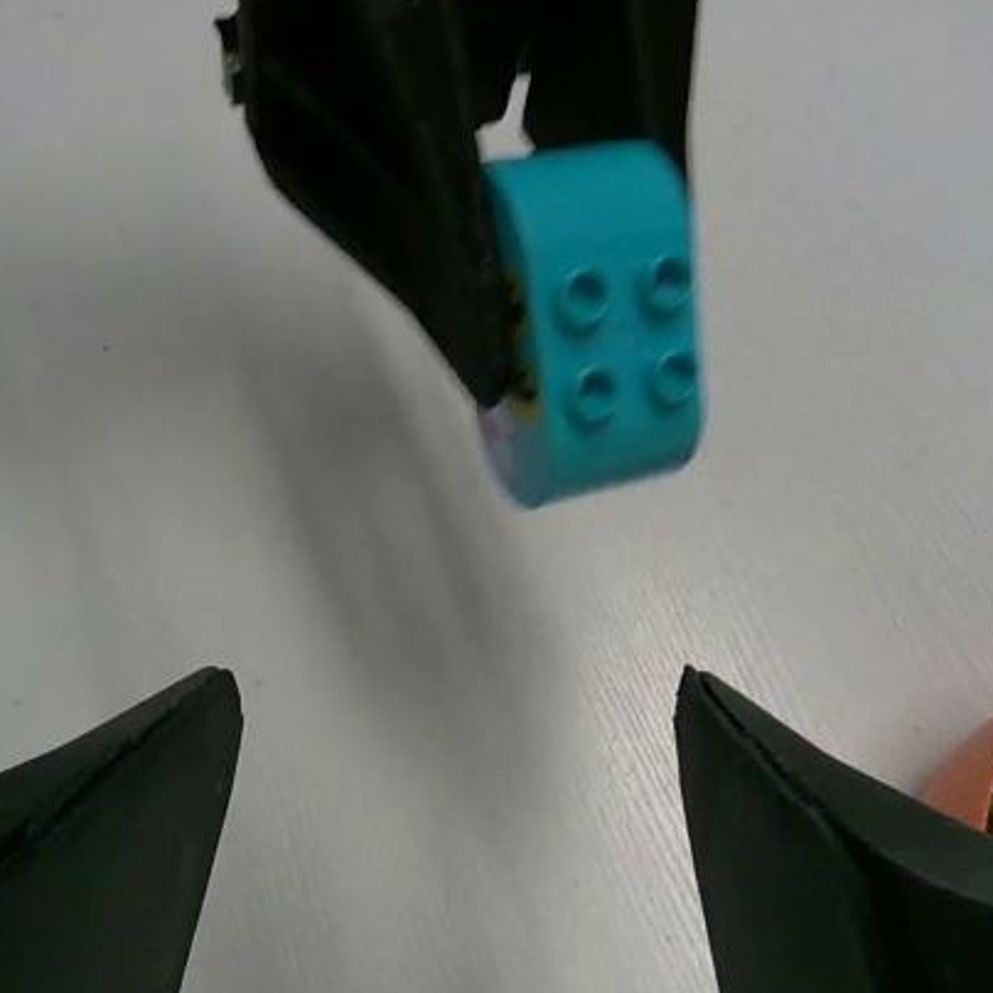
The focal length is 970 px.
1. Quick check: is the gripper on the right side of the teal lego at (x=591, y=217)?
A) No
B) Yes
A)
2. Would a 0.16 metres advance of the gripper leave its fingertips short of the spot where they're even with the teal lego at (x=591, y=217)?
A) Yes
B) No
B)
